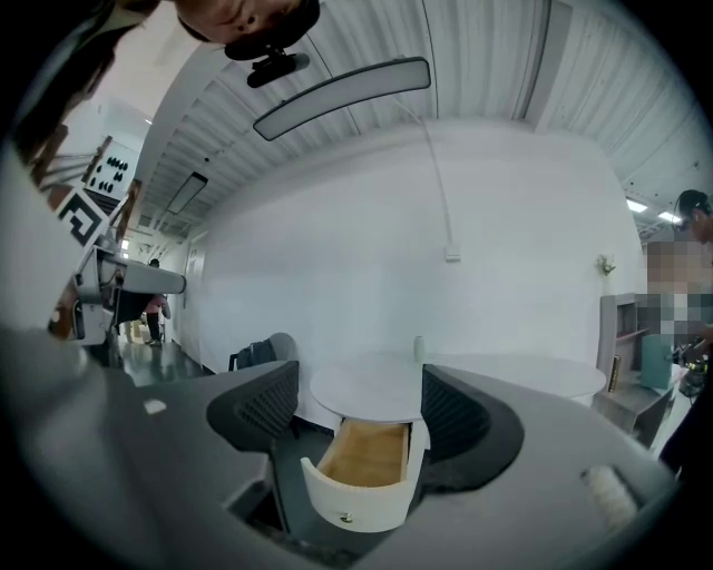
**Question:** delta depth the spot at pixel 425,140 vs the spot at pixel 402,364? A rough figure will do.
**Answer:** Roughly 29 centimeters.

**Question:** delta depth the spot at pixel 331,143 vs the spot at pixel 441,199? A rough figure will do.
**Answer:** Roughly 39 centimeters.

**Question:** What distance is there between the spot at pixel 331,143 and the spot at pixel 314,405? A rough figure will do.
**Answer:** Roughly 228 centimeters.

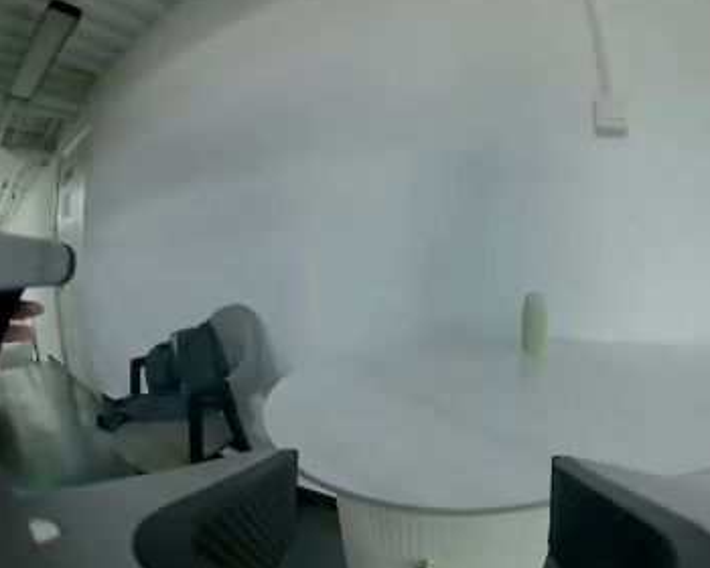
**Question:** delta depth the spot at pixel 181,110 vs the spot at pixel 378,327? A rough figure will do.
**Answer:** Roughly 43 centimeters.

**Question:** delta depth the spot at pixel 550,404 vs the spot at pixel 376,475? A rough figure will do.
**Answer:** Roughly 9 centimeters.

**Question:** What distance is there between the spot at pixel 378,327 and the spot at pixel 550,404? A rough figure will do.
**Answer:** Roughly 58 centimeters.

